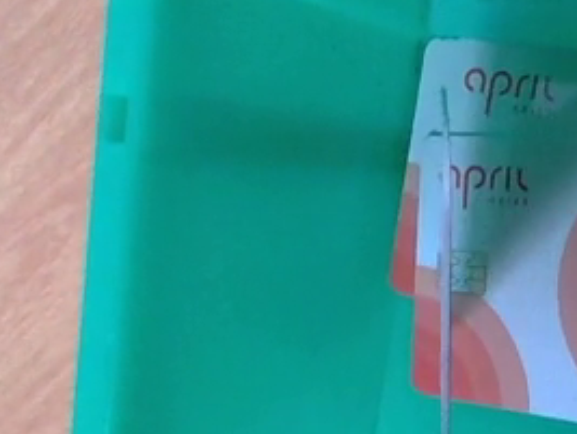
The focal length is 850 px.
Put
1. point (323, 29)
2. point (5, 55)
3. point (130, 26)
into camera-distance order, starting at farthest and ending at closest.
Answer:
point (5, 55) → point (323, 29) → point (130, 26)

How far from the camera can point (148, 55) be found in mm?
128

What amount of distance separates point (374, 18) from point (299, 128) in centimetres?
2.7

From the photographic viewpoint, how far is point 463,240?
0.553ft

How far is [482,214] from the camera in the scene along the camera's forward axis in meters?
0.166

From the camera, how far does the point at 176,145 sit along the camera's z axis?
13.4 centimetres

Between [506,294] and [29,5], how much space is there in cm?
17.9

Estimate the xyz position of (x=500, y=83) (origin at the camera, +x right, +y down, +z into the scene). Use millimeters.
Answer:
(41, -26, 164)

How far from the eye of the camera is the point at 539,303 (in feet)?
0.520

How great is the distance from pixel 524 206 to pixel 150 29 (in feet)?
0.250

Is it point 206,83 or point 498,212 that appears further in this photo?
point 498,212

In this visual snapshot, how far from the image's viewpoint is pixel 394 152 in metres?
0.179

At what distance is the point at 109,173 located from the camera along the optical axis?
13.2 centimetres

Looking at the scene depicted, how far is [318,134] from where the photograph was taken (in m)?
0.159

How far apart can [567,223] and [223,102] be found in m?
0.067

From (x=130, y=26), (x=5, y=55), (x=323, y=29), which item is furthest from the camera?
(x=5, y=55)

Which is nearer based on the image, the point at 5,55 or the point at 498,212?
the point at 498,212

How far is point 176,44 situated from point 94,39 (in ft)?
0.440

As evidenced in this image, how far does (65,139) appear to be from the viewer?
0.265m

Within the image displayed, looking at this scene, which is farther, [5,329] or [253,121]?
[5,329]

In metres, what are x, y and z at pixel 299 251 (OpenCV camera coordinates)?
(0.002, 0.007, 0.161)

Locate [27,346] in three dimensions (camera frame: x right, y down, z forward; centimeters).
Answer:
(-8.0, 4.1, 27.8)

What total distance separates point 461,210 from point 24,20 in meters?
0.164
